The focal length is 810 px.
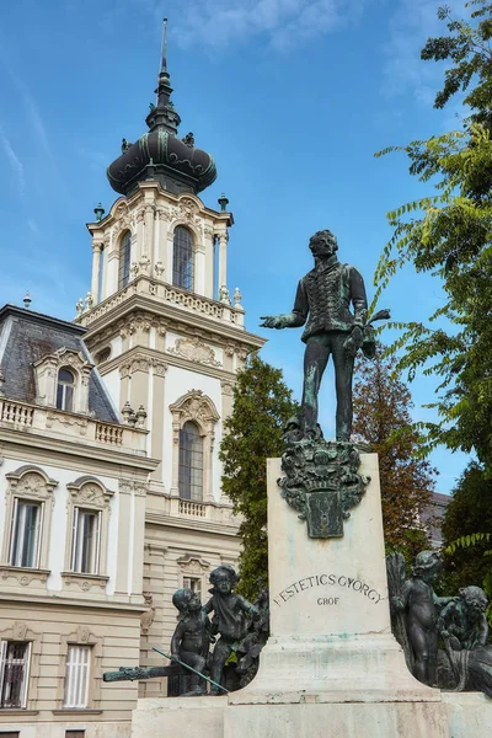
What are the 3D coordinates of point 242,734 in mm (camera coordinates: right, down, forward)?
(-24, 2907, 6406)

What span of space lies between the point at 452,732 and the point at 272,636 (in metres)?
1.65

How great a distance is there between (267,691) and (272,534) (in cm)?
139

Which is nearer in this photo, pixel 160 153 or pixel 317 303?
pixel 317 303

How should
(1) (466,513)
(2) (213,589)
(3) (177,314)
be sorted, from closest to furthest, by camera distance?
(2) (213,589) → (1) (466,513) → (3) (177,314)

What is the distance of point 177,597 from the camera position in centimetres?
830

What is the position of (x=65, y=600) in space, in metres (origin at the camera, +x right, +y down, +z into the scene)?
(-5.12, 6.58, 22.89)

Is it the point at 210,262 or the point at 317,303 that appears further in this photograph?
the point at 210,262

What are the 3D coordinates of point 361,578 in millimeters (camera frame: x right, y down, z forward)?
(1005, 1833, 7047)

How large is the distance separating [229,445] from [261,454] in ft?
3.05

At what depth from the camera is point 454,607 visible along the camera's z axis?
767 cm

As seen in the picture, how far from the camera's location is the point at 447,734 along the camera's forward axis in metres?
6.12

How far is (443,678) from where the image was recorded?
751 cm

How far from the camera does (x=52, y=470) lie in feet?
78.7

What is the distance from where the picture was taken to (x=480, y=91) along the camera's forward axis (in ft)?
48.2

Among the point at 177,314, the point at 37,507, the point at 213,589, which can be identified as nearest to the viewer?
the point at 213,589

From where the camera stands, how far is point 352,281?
845 centimetres

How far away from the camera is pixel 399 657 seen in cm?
667

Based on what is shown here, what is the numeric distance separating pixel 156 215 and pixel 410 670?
3010cm

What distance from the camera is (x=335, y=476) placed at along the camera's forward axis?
7.41 metres

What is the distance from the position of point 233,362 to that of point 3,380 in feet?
41.0

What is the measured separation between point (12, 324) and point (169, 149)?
47.1 feet

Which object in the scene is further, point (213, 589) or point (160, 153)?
point (160, 153)
